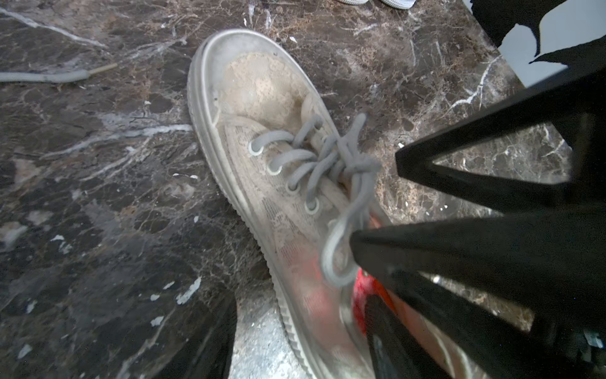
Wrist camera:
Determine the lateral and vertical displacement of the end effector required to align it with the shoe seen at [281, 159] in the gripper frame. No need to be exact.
Left by 1 centimetre, up by 5 centimetres
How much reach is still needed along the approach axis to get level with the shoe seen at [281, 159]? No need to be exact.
4 centimetres
